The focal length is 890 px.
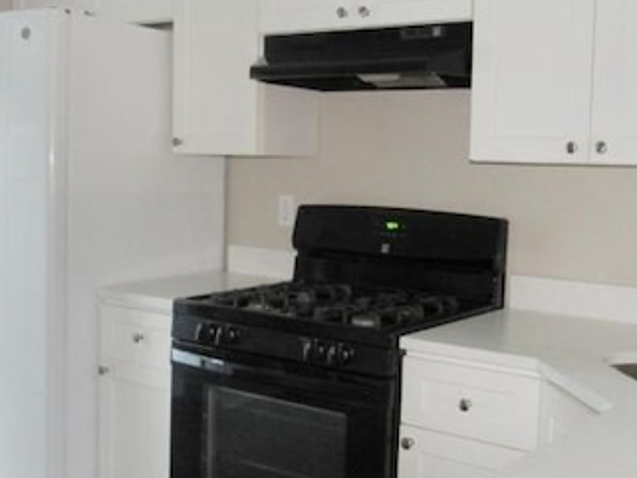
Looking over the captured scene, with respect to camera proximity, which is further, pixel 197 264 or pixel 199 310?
pixel 197 264

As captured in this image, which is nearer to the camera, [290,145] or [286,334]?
[286,334]

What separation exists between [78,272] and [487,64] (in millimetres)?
1475

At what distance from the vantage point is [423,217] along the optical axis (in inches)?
113

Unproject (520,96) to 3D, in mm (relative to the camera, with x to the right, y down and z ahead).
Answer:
(553, -390, 2398)

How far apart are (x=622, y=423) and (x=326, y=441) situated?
105 cm

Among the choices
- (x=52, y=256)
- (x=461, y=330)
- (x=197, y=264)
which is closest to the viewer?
(x=461, y=330)

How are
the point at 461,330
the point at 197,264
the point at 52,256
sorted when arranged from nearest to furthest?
the point at 461,330 < the point at 52,256 < the point at 197,264

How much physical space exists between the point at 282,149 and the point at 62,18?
81 cm

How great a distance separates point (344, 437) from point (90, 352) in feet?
3.53

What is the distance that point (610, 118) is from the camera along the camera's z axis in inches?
88.9

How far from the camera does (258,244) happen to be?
3394mm

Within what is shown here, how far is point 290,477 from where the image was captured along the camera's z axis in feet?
8.11

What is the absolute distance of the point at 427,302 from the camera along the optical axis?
2.64 metres

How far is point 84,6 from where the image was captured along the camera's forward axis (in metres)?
3.40

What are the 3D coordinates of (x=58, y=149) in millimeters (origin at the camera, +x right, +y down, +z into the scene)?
(-816, -281, 2838)

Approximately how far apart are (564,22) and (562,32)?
0.03 meters

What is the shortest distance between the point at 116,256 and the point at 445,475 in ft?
4.64

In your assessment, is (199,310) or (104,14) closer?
(199,310)

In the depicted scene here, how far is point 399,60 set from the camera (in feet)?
8.17

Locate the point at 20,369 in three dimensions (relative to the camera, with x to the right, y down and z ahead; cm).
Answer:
(-98, 43, 296)

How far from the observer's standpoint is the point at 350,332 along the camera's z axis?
234 cm

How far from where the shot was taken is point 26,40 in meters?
2.87
